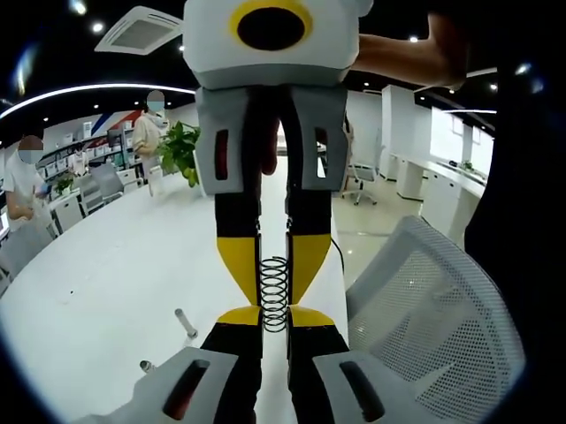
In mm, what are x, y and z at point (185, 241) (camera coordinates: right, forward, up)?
(-241, 440, -56)

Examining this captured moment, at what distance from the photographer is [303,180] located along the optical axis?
89 millimetres

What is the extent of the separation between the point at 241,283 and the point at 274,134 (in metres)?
0.090

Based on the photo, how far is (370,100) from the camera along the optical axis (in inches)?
159.09

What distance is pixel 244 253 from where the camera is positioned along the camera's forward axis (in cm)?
9.2

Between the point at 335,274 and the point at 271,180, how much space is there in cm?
69.3

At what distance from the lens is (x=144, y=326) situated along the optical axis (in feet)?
0.680

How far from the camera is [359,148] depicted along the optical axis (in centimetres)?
461.4

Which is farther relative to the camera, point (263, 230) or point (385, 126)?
point (385, 126)

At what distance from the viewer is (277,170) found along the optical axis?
3.845ft

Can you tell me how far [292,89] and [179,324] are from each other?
1.040ft

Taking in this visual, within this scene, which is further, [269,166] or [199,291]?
[199,291]

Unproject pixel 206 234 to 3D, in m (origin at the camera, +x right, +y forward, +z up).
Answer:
(-0.191, 0.470, -0.038)

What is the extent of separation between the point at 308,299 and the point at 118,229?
0.671m

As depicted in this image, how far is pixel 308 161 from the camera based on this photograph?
0.290 ft

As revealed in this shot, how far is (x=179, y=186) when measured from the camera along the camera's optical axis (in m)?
0.931

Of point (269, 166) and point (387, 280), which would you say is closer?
point (269, 166)
